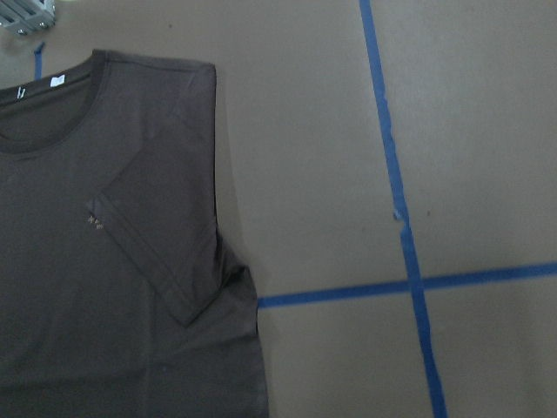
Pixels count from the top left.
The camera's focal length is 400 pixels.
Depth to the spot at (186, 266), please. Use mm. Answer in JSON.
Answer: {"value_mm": 377}
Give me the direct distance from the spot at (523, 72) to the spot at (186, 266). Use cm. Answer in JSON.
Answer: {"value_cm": 34.2}
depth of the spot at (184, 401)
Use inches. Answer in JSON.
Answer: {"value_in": 13.7}
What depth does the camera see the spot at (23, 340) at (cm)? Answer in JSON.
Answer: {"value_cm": 40.8}
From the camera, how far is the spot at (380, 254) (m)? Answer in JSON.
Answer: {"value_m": 0.334}
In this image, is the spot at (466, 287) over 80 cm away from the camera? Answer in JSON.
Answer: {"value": false}
